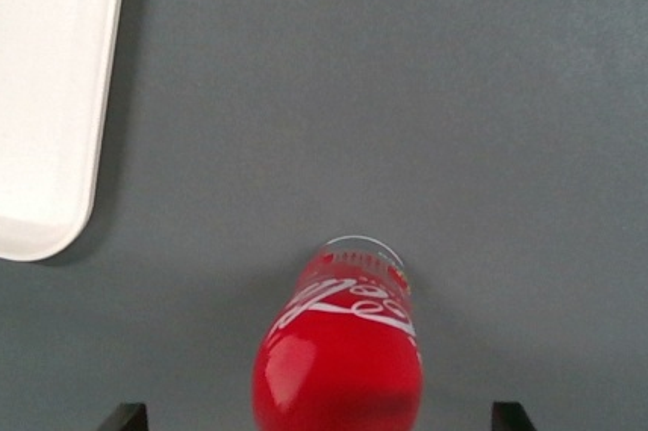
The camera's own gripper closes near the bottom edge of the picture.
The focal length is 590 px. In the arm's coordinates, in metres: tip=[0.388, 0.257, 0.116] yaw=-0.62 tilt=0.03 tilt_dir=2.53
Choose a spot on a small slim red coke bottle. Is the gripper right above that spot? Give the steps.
Small slim red coke bottle: at (338, 363)
Where the gripper would land: (314, 413)
Gap right in the image ≈ 0.006 m
Gap up in the image ≈ 0.014 m
Image right, in the arm's axes = (cos(yaw), sin(yaw)) = (cos(-0.62), sin(-0.62)) = (0.814, -0.581)
Image up, in the arm's axes = (-sin(yaw), cos(yaw)) = (0.581, 0.814)
Move = gap right × image right + gap up × image up = 0.006 × (0.814, -0.581) + 0.014 × (0.581, 0.814) = (0.013, 0.008) m
Goal = tip + move = (0.388, 0.257) + (0.013, 0.008) = (0.401, 0.265) m
Length of the move = √(0.013² + 0.008²) = 0.015 m
Lined up (within 0.02 m)? 0.015 < 0.02, so yes
